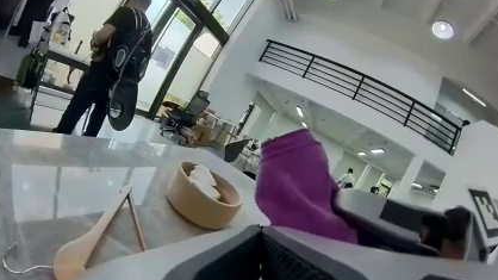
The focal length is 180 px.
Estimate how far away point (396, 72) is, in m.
4.184
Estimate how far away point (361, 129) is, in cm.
504.2
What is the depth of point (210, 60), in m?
4.514
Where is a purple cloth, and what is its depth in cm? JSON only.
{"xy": [297, 190], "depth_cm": 13.6}
